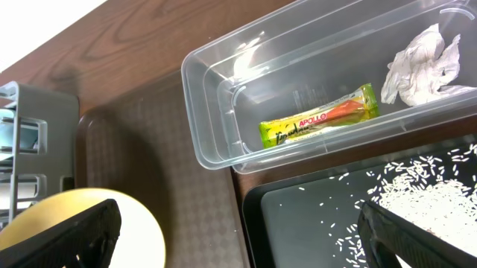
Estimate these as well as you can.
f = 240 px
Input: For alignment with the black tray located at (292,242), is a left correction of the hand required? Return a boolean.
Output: false
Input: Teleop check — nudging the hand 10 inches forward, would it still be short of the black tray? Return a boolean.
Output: false
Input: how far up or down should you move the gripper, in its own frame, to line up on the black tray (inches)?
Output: 6.6 inches down
